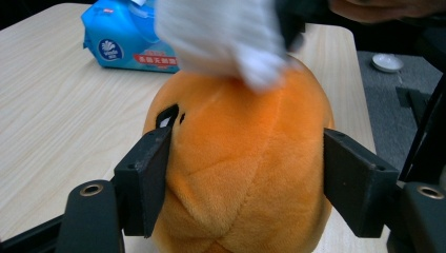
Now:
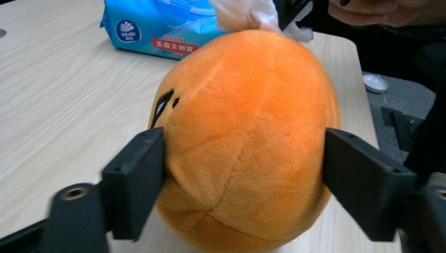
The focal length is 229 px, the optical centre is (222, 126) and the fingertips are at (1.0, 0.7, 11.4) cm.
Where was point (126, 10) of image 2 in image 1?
[105, 29]
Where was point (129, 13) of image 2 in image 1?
[109, 31]
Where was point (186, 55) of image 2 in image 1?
[174, 68]
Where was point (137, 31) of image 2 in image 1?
[118, 48]
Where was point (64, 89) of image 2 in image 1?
[52, 115]
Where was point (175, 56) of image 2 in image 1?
[159, 69]
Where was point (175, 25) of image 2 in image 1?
[154, 39]
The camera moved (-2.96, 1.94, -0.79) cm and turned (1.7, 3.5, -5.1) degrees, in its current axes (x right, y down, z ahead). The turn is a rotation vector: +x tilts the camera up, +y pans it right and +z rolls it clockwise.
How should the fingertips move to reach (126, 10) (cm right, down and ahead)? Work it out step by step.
In image 1: (105, 29)
Lens distortion: small
With the camera's turn undone = (105, 29) rotated by (-1.7, -3.5, 5.1) degrees = (98, 23)
Shift in x = 98 - 126 = -28 px
Pixels from centre = 98 - 222 = -124 px
Depth = (focal length × move right - pixels from centre × move ahead) / shift = (229 × (-2.96) - (-124) × (-0.79)) / (-28) = (-677.84 - 97.96) / (-28) = -775.8 / (-28) = 27.7 cm
Right of the camera ≈ -11.7 cm
Down from the camera ≈ -14.2 cm
From the fingertips = (right, down, depth) - fingertips = (-11.7, -14.2, 27.7) - (1.0, 0.7, 11.4) = (-12.7, -14.9, 16.3) cm
Between the fingers? no
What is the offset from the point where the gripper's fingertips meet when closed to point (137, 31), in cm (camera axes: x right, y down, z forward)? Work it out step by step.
In image 1: (118, 48)
Lens distortion: small
With the camera's turn undone = (118, 48) rotated by (-1.7, -3.5, 5.1) degrees = (109, 44)
Shift in x = 109 - 137 = -28 px
Pixels from centre = 109 - 222 = -113 px
Depth = (focal length × move right - pixels from centre × move ahead) / shift = (229 × (-2.96) - (-113) × (-0.79)) / (-28) = (-677.84 - 89.27) / (-28) = -767.11 / (-28) = 27.4 cm
Right of the camera ≈ -10.3 cm
Down from the camera ≈ -11.5 cm
From the fingertips = (right, down, depth) - fingertips = (-10.3, -11.5, 27.4) - (1.0, 0.7, 11.4) = (-11.3, -12.2, 16.0) cm
Between the fingers? no
